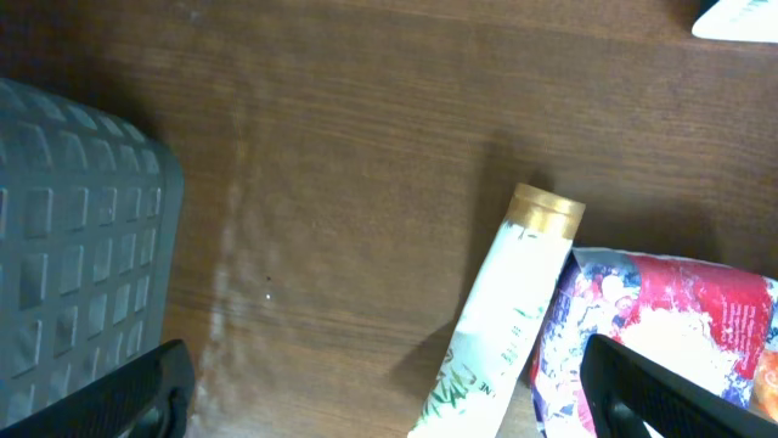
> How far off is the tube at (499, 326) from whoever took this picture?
Roughly 27.7 cm
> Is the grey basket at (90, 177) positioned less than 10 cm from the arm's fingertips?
No
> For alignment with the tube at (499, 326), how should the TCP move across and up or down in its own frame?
7.7 cm to the right, 11.7 cm down
